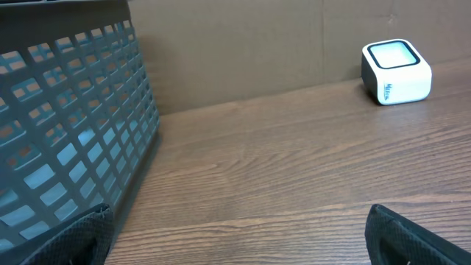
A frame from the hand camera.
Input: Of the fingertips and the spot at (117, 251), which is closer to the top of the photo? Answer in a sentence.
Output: The fingertips are closer to the top edge than the spot at (117, 251).
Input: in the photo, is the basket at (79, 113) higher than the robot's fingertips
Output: Yes.
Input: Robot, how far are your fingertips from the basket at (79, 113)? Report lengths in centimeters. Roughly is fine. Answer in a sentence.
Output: That's about 25 cm.
